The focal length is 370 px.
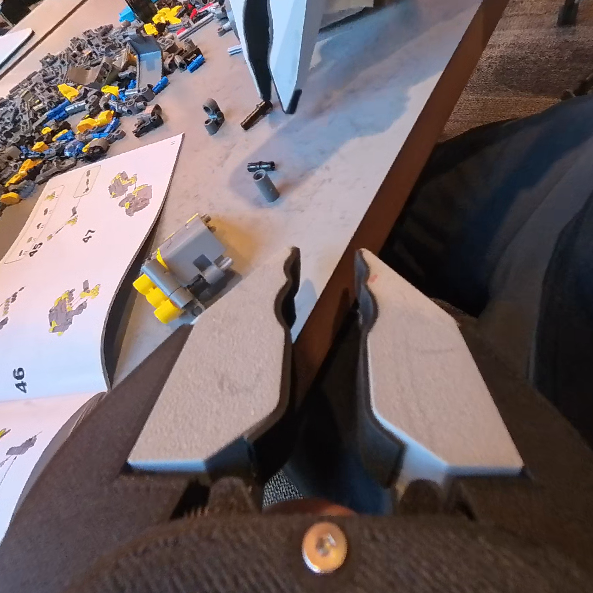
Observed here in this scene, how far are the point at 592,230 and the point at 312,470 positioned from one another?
15.3 centimetres

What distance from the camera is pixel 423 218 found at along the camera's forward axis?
0.33 m

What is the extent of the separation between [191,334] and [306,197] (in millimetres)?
118

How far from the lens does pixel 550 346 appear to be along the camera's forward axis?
6.51 inches

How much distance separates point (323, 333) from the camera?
165mm

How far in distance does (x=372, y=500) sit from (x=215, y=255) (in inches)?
4.80

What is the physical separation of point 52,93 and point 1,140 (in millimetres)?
66

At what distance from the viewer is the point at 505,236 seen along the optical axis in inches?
10.47

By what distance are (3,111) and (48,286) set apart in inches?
11.84

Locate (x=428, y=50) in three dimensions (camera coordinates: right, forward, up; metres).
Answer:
(0.079, 0.208, 0.144)

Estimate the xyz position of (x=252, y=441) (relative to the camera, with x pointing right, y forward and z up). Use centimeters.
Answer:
(-0.7, 6.9, -2.6)

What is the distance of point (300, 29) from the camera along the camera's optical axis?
0.17 meters

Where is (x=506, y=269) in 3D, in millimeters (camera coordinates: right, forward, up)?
(153, 254, 20)

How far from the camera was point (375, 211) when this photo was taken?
17.7 cm

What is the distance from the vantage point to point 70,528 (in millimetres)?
59

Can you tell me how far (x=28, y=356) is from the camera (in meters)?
0.20

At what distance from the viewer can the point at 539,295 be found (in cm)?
21.8
